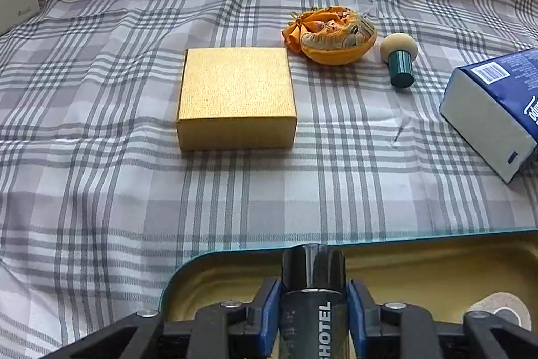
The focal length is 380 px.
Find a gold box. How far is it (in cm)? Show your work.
Position in the image: (235, 94)
Endpoints: (180, 100), (293, 96)
Apparent span = sqrt((293 - 180)^2 + (100 - 96)^2) = 113 px
Physical span: about 8.5 cm
Distance = focal length * physical span / apparent span = 380 * 8.5 / 113 = 28.6 cm
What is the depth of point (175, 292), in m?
0.218
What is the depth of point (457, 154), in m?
0.328
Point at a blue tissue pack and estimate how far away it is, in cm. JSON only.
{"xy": [511, 105], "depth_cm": 28.6}
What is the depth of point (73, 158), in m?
0.258
